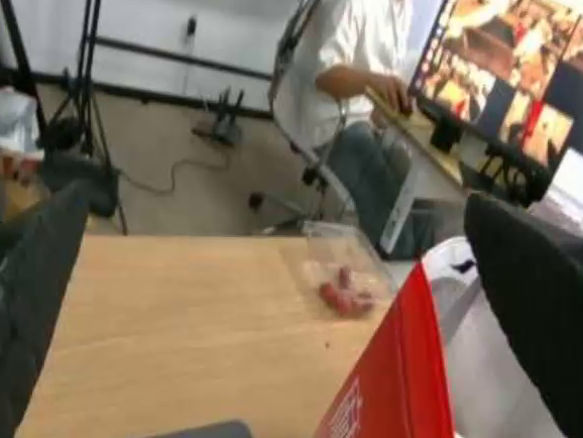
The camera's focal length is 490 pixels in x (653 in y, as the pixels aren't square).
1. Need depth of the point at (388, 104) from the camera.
1.79 metres.
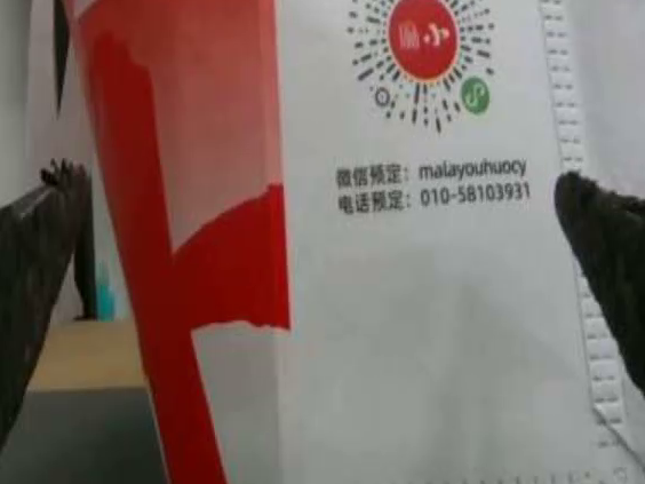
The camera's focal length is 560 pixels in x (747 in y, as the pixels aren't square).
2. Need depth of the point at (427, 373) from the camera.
0.17 metres.
